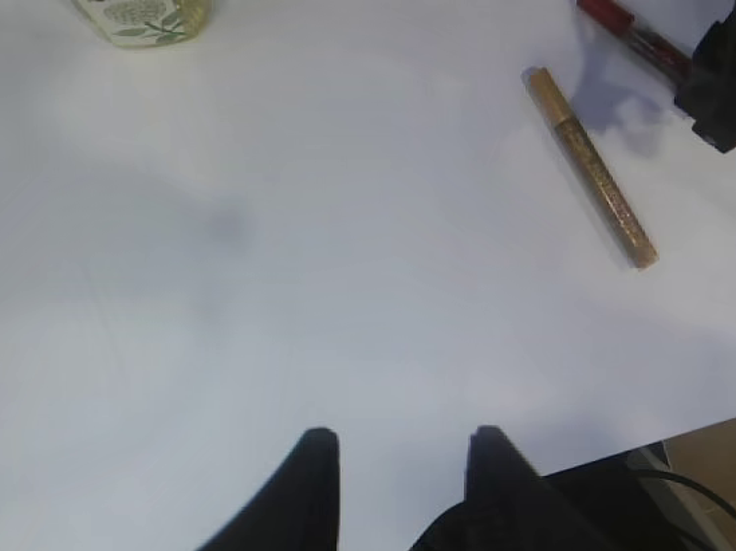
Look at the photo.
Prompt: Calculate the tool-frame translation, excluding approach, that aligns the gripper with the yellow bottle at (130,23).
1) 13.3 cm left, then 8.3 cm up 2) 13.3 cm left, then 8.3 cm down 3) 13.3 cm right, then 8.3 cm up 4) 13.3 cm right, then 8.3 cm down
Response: 1

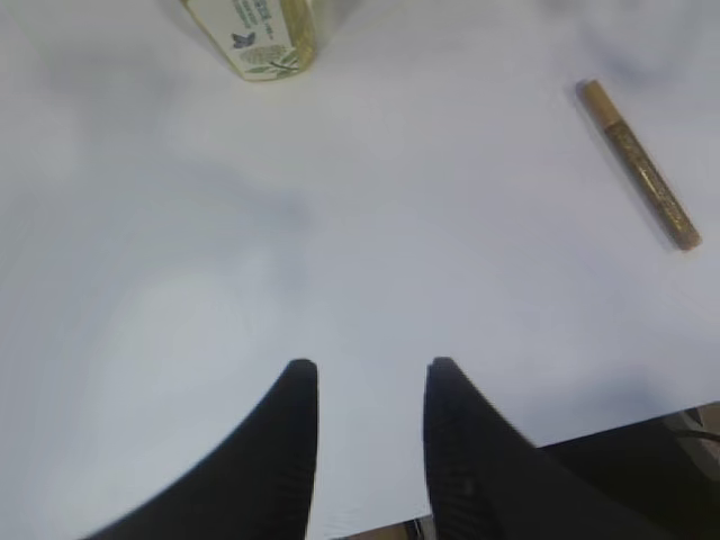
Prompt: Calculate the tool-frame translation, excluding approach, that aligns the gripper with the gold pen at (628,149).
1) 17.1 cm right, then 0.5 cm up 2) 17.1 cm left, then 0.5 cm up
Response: 1

